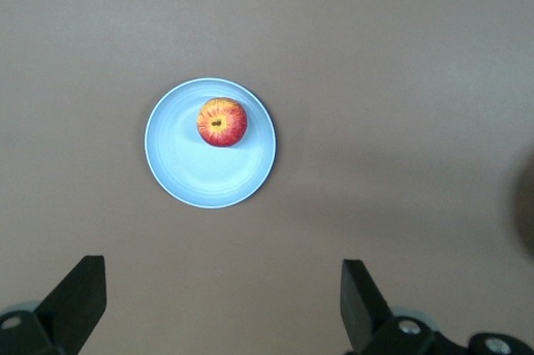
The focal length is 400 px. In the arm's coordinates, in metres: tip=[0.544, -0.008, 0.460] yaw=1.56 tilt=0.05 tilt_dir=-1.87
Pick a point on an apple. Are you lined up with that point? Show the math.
Apple: at (221, 122)
Where the gripper would land: (256, 149)
Gap right in the picture ≈ -0.046 m
Gap up in the picture ≈ 0.046 m
Picture right, in the arm's axes = (cos(yaw), sin(yaw)) = (cos(1.56), sin(1.56)) = (0.011, 1.000)
Picture up, in the arm's axes = (-sin(yaw), cos(yaw)) = (-1.000, 0.011)
Move = gap right × picture right + gap up × picture up = -0.046 × (0.011, 1.000) + 0.046 × (-1.000, 0.011) = (-0.047, -0.045) m
New position = tip + move = (0.544, -0.008) + (-0.047, -0.045) = (0.497, -0.053) m
Length of the move = √((-0.047)² + (-0.045)²) = 0.065 m
Lined up (within 0.02 m)? 0.065 ≥ 0.02, so no
